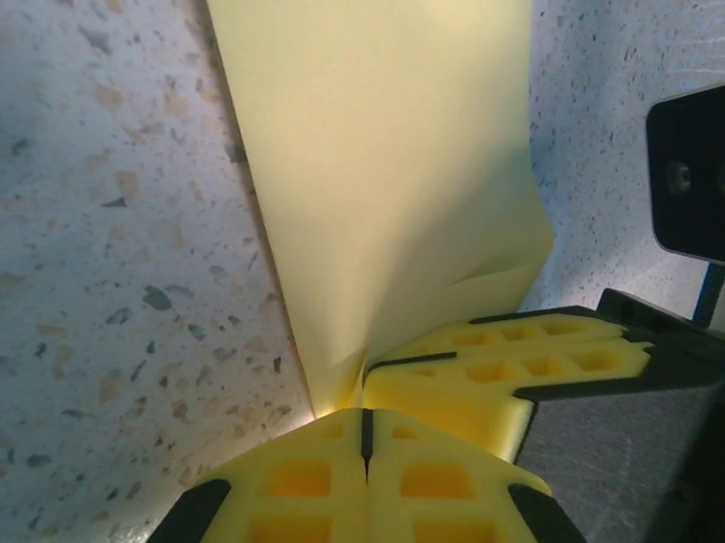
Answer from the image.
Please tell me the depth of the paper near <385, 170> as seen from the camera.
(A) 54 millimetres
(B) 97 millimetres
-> (B) 97 millimetres
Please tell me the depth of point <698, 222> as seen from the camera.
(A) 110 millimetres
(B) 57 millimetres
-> (A) 110 millimetres
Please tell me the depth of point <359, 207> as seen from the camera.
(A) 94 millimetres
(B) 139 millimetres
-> (A) 94 millimetres
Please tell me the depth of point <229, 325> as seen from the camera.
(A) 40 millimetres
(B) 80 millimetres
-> (B) 80 millimetres
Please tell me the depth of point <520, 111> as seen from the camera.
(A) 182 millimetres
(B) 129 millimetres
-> (B) 129 millimetres
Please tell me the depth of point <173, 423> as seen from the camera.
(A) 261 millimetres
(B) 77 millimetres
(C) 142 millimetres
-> (B) 77 millimetres
